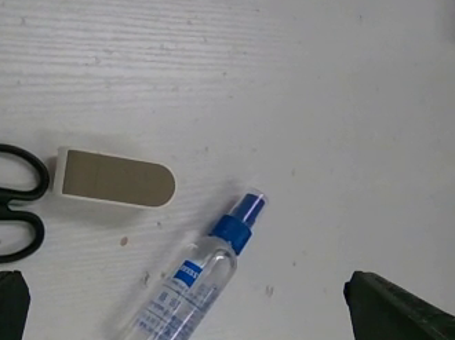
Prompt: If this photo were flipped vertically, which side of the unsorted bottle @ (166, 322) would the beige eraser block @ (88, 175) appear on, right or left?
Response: left

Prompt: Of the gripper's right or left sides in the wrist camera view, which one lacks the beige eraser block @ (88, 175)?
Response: right

